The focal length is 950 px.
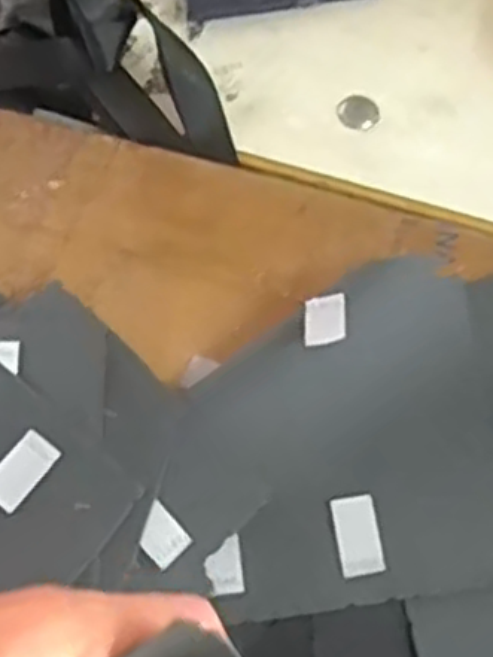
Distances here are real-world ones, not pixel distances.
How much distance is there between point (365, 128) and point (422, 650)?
11.85 inches

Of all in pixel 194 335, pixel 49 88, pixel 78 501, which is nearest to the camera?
pixel 78 501

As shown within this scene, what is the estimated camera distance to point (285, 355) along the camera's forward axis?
1.583 ft

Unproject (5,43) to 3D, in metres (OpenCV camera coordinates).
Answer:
(-0.147, -0.173, 0.562)

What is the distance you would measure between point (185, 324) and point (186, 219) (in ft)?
0.201

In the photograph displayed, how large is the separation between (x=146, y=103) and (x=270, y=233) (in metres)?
0.118

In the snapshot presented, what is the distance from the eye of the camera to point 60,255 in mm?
532

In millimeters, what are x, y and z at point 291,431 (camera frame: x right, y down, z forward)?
(22, 51, 474)

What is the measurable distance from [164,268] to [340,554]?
0.178m

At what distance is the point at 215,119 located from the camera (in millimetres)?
573

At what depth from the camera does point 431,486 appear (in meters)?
0.473

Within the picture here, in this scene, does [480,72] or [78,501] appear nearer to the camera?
[78,501]

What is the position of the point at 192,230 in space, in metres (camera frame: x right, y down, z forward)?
(-0.030, -0.055, 0.526)

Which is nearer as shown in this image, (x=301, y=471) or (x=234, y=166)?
(x=301, y=471)

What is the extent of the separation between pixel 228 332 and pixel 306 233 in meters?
0.076

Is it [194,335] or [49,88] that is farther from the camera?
[49,88]

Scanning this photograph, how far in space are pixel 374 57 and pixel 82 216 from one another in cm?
21.3

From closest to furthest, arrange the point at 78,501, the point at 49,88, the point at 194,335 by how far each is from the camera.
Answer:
the point at 78,501 → the point at 194,335 → the point at 49,88

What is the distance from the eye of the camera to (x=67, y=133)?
22.47 inches

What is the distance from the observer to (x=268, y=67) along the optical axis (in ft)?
1.952

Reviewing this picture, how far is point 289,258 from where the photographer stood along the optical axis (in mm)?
530

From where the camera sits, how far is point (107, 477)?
0.463m

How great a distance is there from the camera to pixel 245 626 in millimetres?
455
